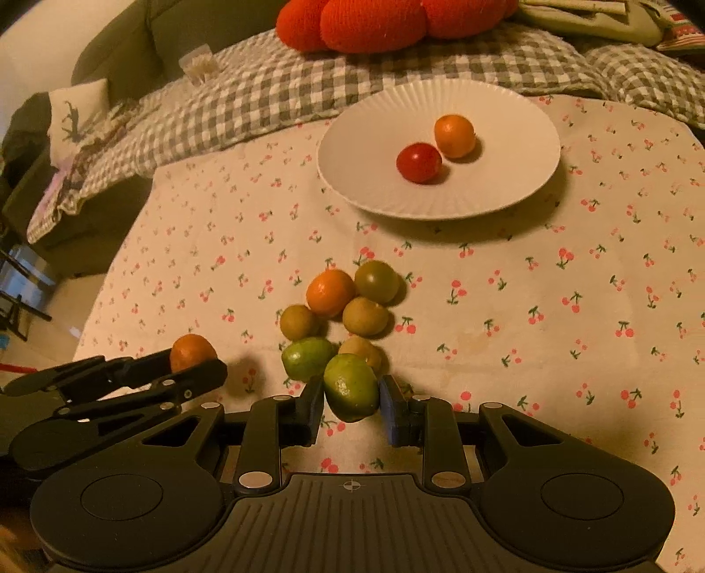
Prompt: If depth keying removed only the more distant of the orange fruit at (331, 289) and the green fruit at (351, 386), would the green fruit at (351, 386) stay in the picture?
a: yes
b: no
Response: a

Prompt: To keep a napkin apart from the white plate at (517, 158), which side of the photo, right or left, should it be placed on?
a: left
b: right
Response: a

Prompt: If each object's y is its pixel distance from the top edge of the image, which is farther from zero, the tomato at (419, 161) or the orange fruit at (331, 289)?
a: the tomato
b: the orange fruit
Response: b

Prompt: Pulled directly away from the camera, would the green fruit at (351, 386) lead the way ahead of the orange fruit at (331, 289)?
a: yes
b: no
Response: b

